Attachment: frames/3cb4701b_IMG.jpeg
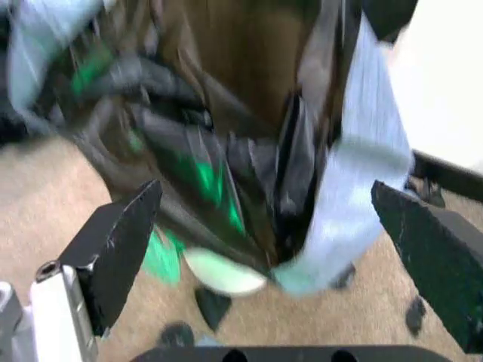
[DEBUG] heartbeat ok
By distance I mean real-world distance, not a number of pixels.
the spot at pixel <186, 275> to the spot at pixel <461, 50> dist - 55.9cm.
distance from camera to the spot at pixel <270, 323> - 39.7cm.
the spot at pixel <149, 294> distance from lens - 41.1cm.
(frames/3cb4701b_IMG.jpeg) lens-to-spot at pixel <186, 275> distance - 42.9cm.
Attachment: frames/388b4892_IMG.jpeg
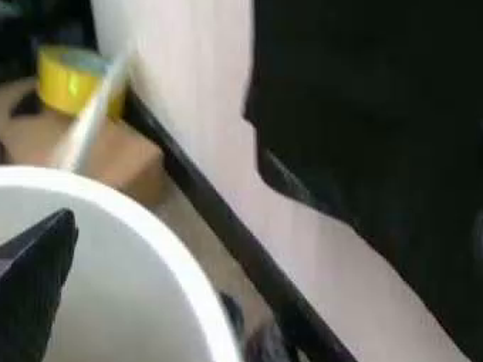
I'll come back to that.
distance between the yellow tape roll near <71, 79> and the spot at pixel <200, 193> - 20.7cm.
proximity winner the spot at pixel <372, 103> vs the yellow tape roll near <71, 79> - The spot at pixel <372, 103>.
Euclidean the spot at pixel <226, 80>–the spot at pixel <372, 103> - 24.1cm.
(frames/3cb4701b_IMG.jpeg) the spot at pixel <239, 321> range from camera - 39.4cm.
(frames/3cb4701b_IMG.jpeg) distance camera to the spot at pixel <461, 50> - 41.9cm.
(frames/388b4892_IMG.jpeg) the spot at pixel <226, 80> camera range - 46.3cm.
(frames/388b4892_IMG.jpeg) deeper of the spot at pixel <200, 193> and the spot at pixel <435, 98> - The spot at pixel <200, 193>.
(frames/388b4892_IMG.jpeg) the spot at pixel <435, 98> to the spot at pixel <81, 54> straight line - 55.7cm.
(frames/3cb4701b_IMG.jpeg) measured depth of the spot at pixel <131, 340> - 37.3cm.
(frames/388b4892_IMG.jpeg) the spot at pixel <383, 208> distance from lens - 25.7cm.
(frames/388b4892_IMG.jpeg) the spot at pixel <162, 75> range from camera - 57.9cm.
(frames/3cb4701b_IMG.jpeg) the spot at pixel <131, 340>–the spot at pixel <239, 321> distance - 16.7cm.
